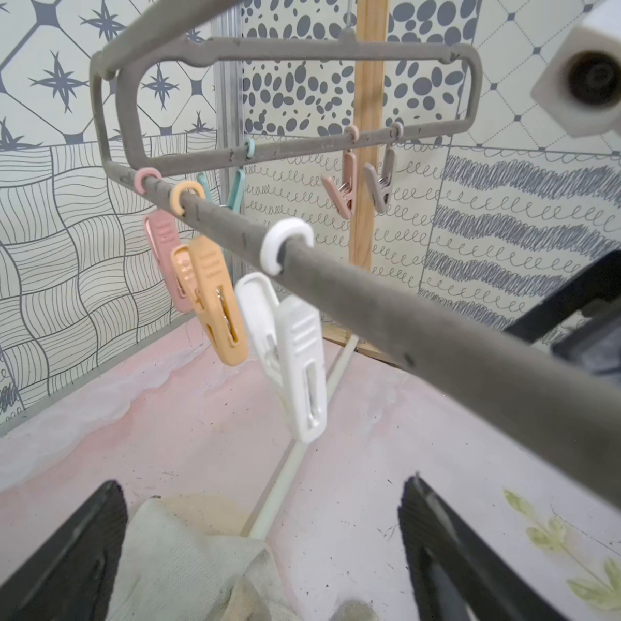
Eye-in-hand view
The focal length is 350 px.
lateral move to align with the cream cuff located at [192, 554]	left: 1.9 in
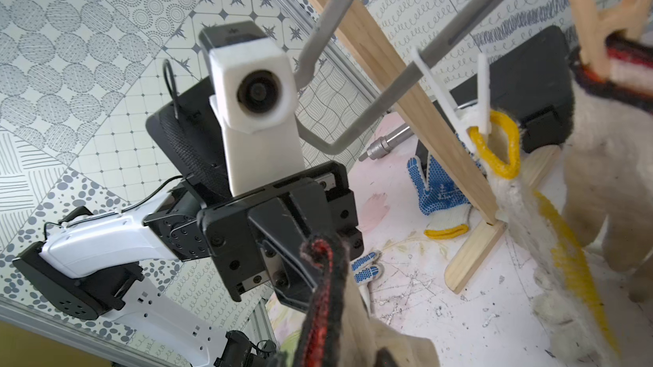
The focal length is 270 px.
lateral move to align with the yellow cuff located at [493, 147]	right: 4.2 in
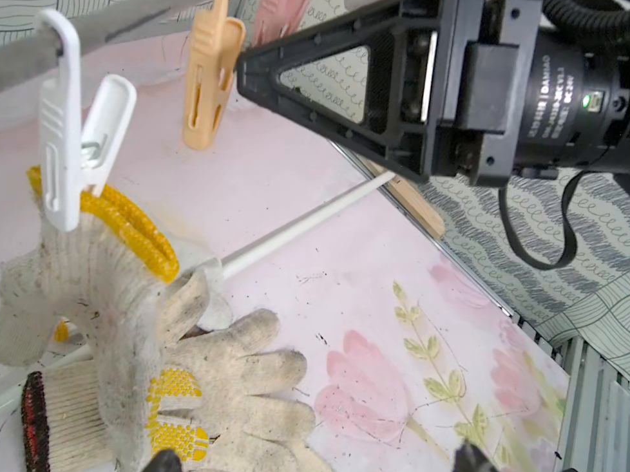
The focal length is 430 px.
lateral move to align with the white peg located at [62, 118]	left: 3.1 in
